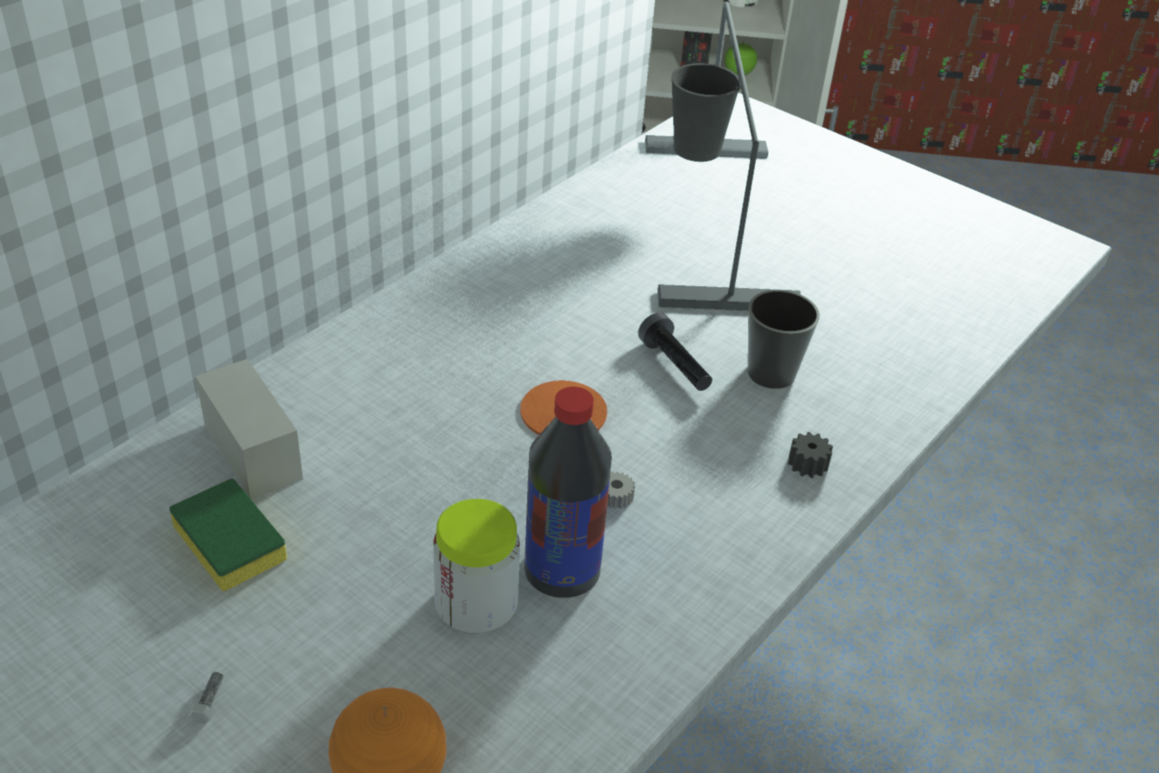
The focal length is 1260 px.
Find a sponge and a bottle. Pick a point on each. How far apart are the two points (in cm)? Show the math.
Sponge: at (228, 534), depth ≈ 107.7 cm
Bottle: at (567, 499), depth ≈ 99.8 cm
Difference in the image plane ≈ 29.1 cm
Depth difference = 107.7 − 99.8 = 7.9 cm
Distance = √(difference in the image plane² + depth difference²) = √(29.1² + 7.9²) = 30.2 cm
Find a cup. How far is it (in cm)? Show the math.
Position in the image: (774, 347)
Opposite edges: (784, 290), (784, 386)
Span in pixels = 386 − 290 = 96 px
Actual span ≈ 9.9 cm
Distance from the camera = focal length × actual span / span in pixels = 1260 × 9.9 / 96 = 129.9 cm
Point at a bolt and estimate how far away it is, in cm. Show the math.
Position in the image: (206, 700)
Opposite edges: (196, 721), (220, 674)
Span in pixels = √((220 − 196)² + (721 − 674)²) = 53 px
Actual span ≈ 4.1 cm
Distance from the camera = focal length × actual span / span in pixels = 1260 × 4.1 / 53 = 97.5 cm
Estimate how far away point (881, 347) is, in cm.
136.3
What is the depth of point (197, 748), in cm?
94.9
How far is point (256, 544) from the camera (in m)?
1.070
